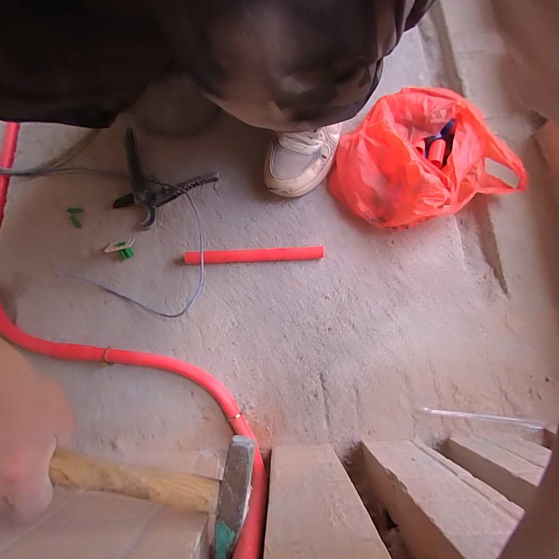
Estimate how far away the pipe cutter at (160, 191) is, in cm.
53.7
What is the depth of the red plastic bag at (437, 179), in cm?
50.2
